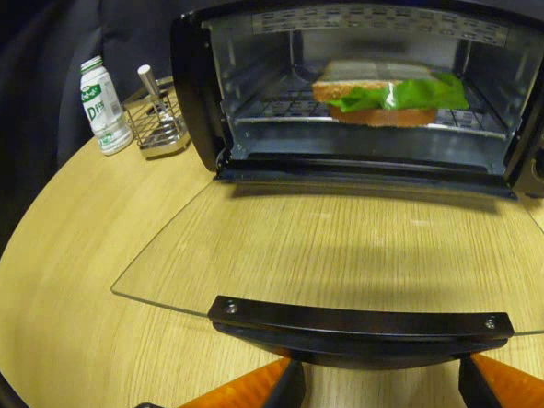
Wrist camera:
When you look at this photo, can you tell me which of the two, the surface at (378,387) or the surface at (257,280), is positioned farther away from the camera that took it? Return JSON.

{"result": "surface at (257,280)"}

Of the surface at (211,167) and the surface at (168,390), which one is farther from the camera? Return JSON.

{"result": "surface at (211,167)"}

How far away from the viewer does the surface at (393,207) sit? Answer in centimetres. Return JSON.

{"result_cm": 23.7}

How far does the camera sit from the surface at (501,241)? Answer in centimetres. Return JSON.

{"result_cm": 18.5}

From this vantage point, how far off is the surface at (506,131)? Answer in centimetres. Return JSON.

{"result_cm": 18.3}

